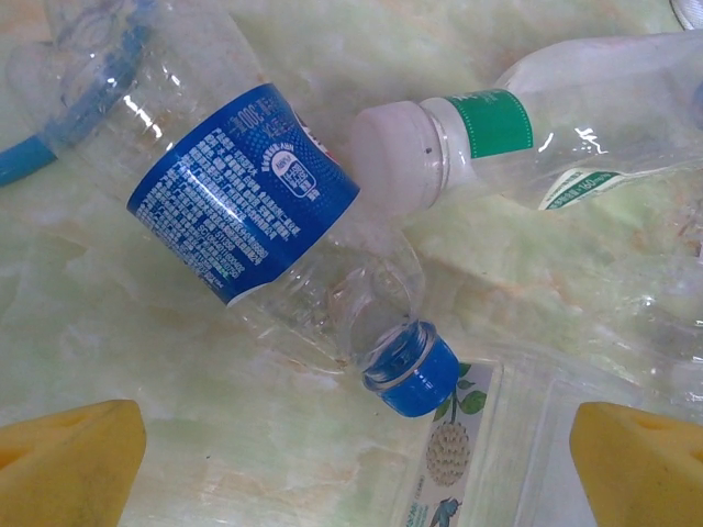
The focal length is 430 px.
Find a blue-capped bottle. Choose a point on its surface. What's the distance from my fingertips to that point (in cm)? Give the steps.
Where the fingertips would meet: at (356, 398), depth ≈ 9.5 cm
Blue-capped bottle: at (147, 92), depth ≈ 11.1 cm
Forward = object depth - fingertip depth = 11.1 - 9.5 = 1.6 cm
Right of the fingertips ≈ -5.4 cm
Down from the fingertips ≈ -7.4 cm
Total distance = √(forward² + right² + down²) = √(1.6² + (-5.4)² + (-7.4)²) = 9.3 cm
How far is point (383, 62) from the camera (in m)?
0.198
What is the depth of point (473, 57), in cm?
21.7
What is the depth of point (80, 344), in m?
0.141
